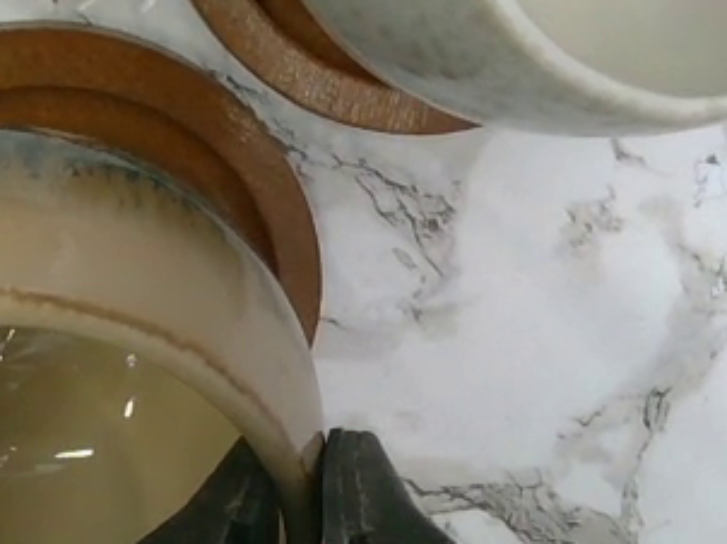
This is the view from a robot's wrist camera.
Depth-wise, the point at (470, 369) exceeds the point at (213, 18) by 2.2 inches.
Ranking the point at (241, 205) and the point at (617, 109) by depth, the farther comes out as the point at (241, 205).
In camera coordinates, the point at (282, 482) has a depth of 4.9 inches.
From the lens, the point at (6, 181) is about 4.7 inches away.
